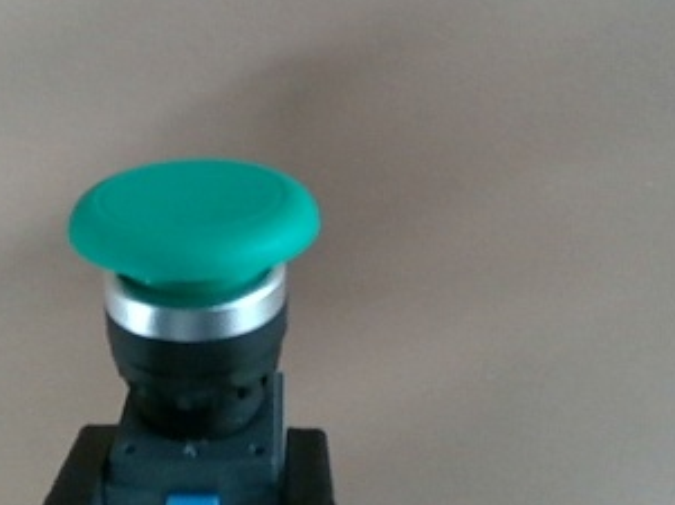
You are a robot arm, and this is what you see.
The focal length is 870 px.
Question: Pixel (63, 30) is how far from the camera? Tell me briefly.
Answer: The camera's distance to pixel (63, 30) comes out to 10.2 in.

Question: Along the viewing direction, how far away is pixel (433, 380)? Tell me briefly.
Answer: Pixel (433, 380) appears at a camera distance of 12.4 in.

Question: Distance of pixel (355, 54) from the lens? Tell me briefly.
Answer: Judging by eye, pixel (355, 54) is 10.5 in from the camera.

Question: Identify whichever of pixel (407, 378) and pixel (449, 50) lies farther from the camera. Use a full sentence.
Answer: Between pixel (449, 50) and pixel (407, 378), the one that lies farther from the camera is pixel (407, 378).

Question: Could you check if pixel (561, 84) is closer to the camera than 7 in?
Answer: no

